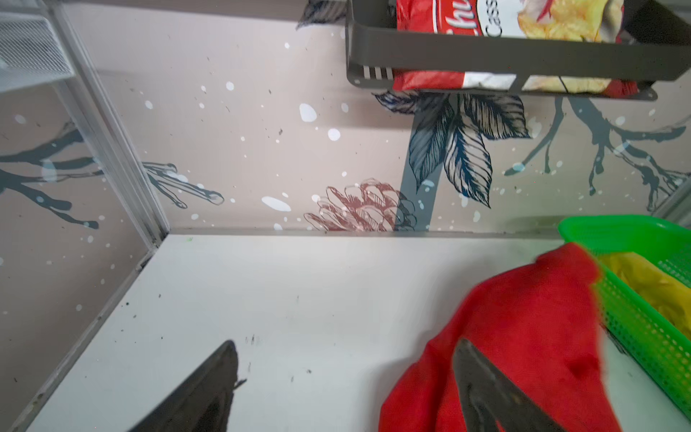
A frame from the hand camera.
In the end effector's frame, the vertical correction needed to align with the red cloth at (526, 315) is 141 mm down.
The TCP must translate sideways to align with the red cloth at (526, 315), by 215 mm right.
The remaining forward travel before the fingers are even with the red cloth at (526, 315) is 137 mm.
